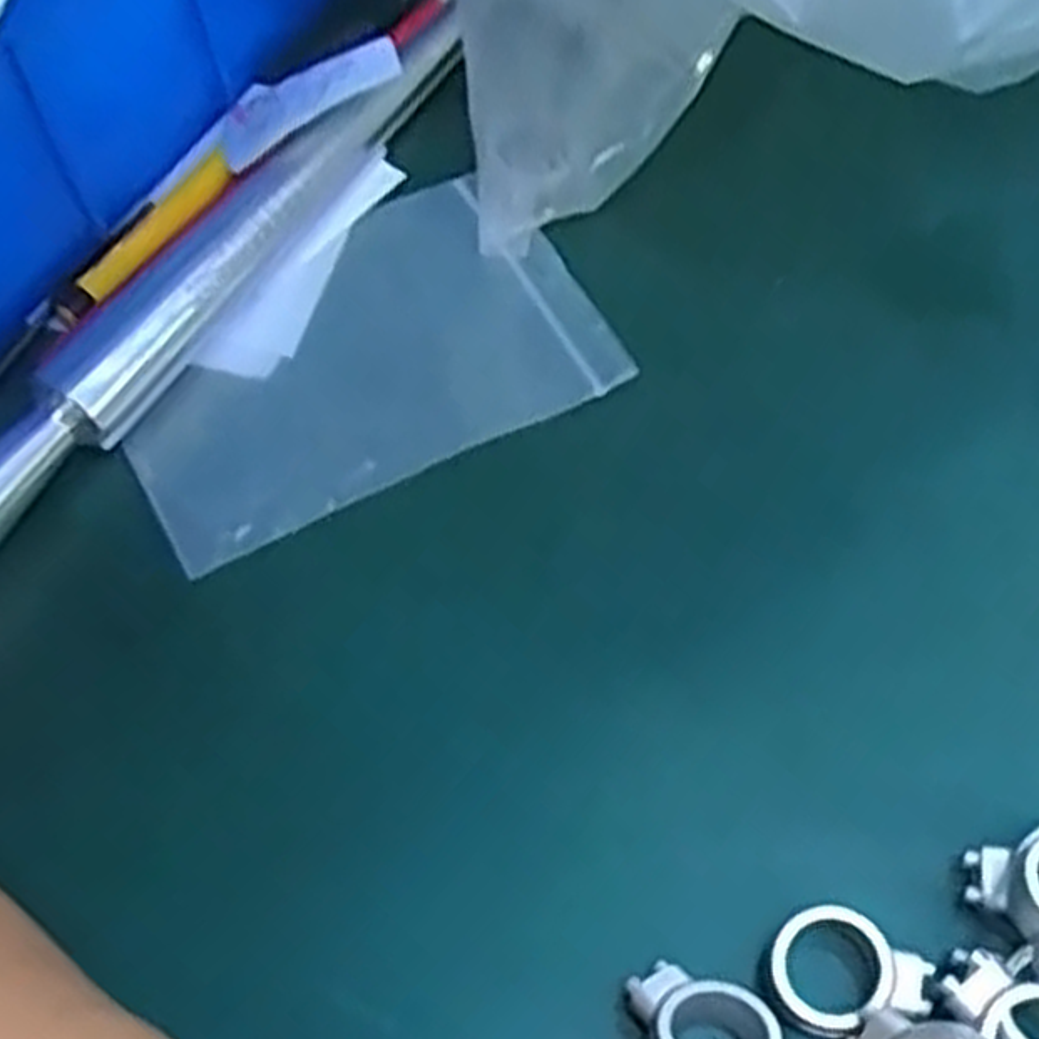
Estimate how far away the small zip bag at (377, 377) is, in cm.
34.0
